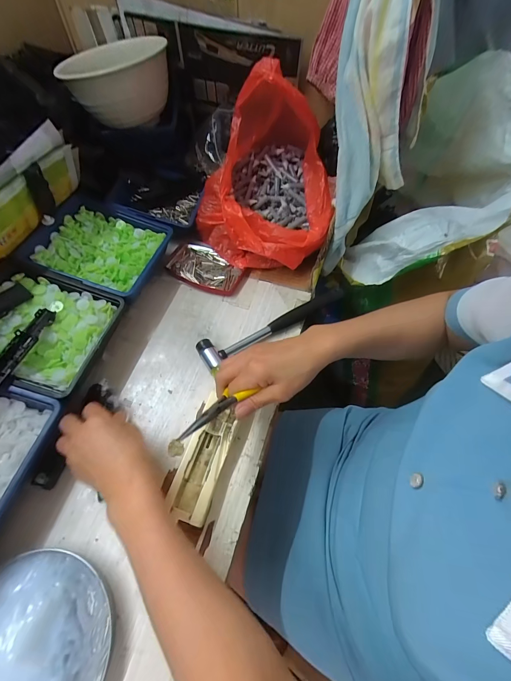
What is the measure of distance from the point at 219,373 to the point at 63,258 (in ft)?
1.002

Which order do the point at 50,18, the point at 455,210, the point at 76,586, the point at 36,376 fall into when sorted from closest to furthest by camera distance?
the point at 76,586, the point at 36,376, the point at 455,210, the point at 50,18

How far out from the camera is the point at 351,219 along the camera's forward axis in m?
0.462

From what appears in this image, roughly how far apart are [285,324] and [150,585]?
0.323 meters

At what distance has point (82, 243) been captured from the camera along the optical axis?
450mm

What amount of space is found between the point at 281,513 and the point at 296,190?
504 mm

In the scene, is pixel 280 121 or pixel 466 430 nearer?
pixel 466 430

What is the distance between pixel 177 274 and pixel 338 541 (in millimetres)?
428

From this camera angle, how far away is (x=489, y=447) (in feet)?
0.697

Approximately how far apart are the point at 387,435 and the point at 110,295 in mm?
401

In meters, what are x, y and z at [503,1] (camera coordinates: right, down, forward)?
(0.481, -0.659, 0.590)

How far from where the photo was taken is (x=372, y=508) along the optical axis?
1.122ft

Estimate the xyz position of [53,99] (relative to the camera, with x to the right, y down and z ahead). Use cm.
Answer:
(-28.4, -33.9, 42.7)

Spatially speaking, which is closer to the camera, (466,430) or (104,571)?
(466,430)

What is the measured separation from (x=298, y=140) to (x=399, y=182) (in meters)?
0.173

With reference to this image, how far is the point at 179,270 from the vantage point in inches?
19.20

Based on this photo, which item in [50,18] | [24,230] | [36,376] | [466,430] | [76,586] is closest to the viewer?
[466,430]

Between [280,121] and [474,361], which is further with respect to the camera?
[280,121]

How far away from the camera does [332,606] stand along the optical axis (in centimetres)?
33.7

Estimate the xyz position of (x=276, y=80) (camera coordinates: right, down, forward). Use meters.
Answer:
(0.026, -0.320, 0.374)

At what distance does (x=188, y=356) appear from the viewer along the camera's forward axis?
0.423 meters

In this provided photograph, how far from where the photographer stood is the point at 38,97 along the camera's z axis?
42.6 centimetres

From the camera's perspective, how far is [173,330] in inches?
17.51
